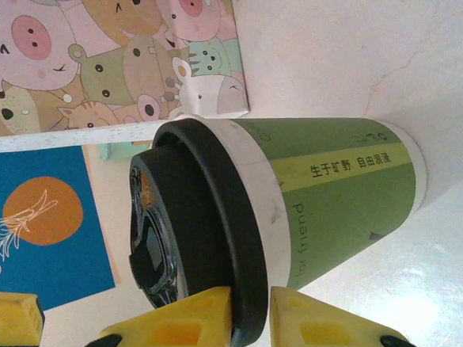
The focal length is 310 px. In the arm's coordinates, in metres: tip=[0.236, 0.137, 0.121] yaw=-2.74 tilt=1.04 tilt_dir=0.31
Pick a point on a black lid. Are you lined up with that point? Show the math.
Black lid: pixel (195, 237)
Where the gripper would land if lowered vertically: (311, 276)
Error right in the image ≈ -0.008 m
Error up in the image ≈ 0.021 m
Image right, in the arm's axes = (cos(yaw), sin(yaw)) = (cos(-2.74), sin(-2.74)) = (-0.920, -0.391)
Image up, in the arm's axes = (-sin(yaw), cos(yaw)) = (0.391, -0.920)
Move = error right × image right + error up × image up = -0.008 × (-0.920, -0.391) + 0.021 × (0.391, -0.920) = (0.016, -0.016) m
New position = tip + move = (0.236, 0.137) + (0.016, -0.016) = (0.252, 0.121) m
Distance to move = √(0.016² + (-0.016)²) = 0.023 m
Lined up (within 0.02 m)? 0.023 ≥ 0.02, so no
